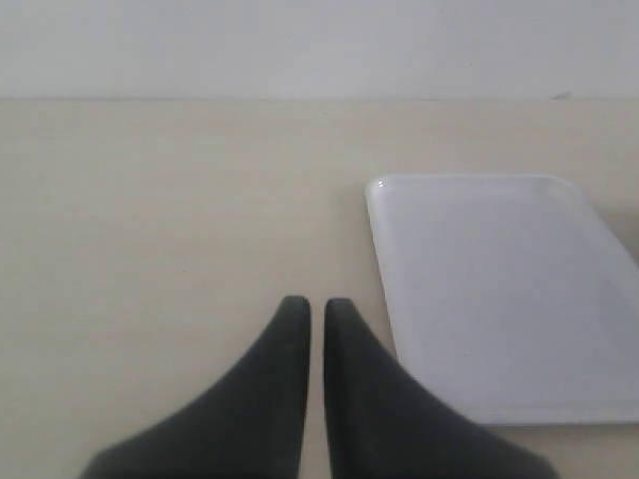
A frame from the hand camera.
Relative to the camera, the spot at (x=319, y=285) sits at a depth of 0.388m.
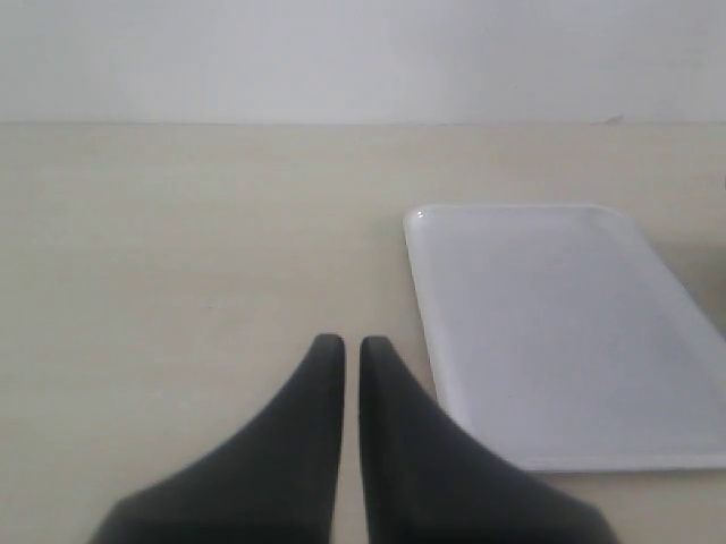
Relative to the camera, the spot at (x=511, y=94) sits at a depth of 0.654m.
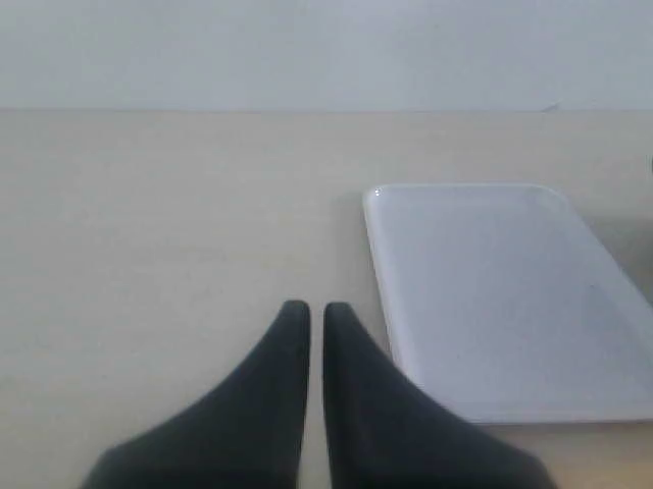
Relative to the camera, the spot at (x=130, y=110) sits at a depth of 0.646m.
